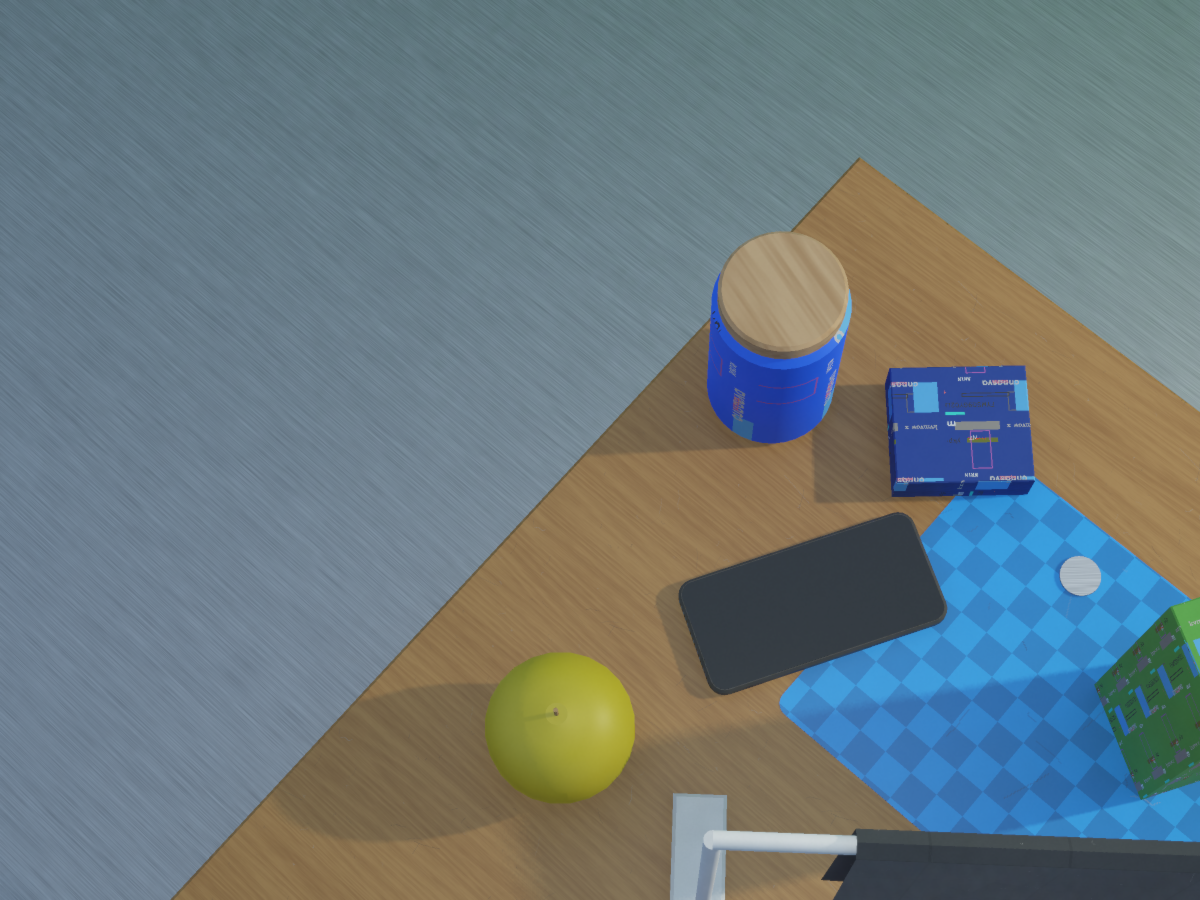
how far away is the jar at (777, 336) from the camera in this shot
=> 103.9 cm
Tell me if the coin at (1080, 576) is beyond 80 cm from the camera. Write 1 for yes and 0 for no.
=> 1
Tell me how far into the scene the surface at (673, 93) sits, measured from the camera.
=> 225.4 cm
How far does the coin at (1080, 576) sit from the box at (959, 431)?
=> 10.9 cm
Is it more than 200 cm from the camera to the surface at (619, 724)? Write 1 for yes and 0 for no.
=> 0
How much distance separates the camera from the box at (959, 431)?
=> 114.5 cm
